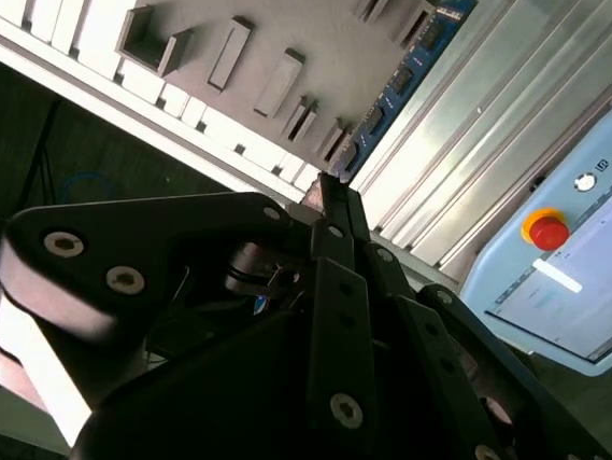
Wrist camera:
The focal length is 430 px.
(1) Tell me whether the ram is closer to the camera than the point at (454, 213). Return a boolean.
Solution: True
